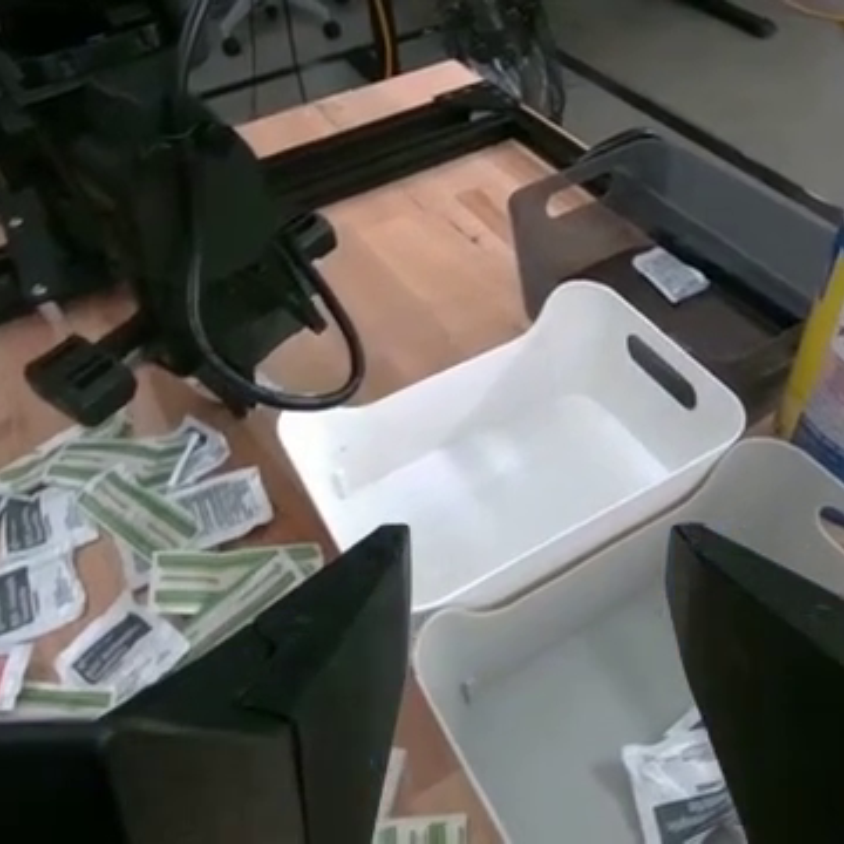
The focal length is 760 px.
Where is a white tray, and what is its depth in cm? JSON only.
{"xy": [535, 448], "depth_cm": 44.2}
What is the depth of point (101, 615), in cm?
38.7
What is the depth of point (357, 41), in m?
2.88
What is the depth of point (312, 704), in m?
0.06
